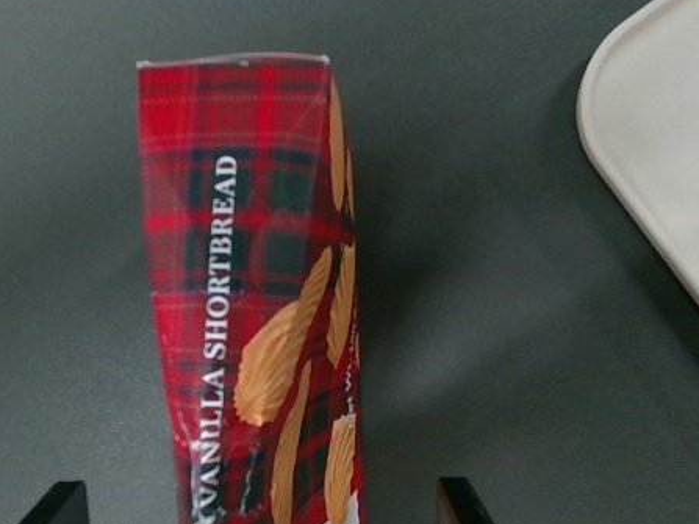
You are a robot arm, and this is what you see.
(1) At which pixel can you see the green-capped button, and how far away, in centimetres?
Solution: Not in frame
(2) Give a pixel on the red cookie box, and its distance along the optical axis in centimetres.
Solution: (252, 362), 11.5cm
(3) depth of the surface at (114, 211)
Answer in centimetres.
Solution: 22.6
